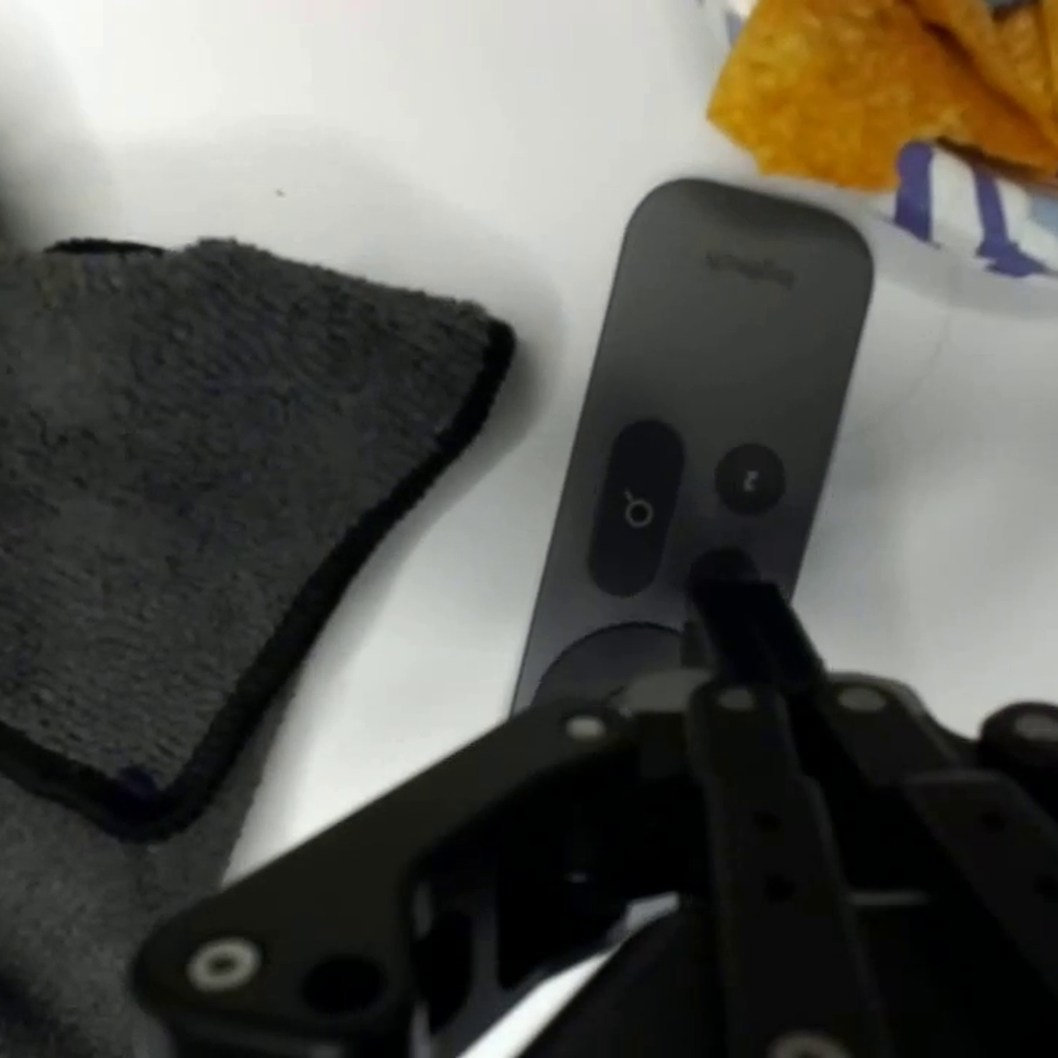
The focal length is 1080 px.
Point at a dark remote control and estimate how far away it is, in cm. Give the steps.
Location: (732, 338)
Edge pixels: (575, 437), (820, 497)
Size in the image = √((820 - 575)² + (497 - 437)²) = 252 px
True size ≈ 4.7 cm
Depth = focal length · true size / size in the image = 1080 · 4.7 / 252 = 20.1 cm
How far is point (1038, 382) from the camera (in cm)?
20.4
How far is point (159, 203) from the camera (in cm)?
19.1
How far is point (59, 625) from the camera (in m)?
0.163
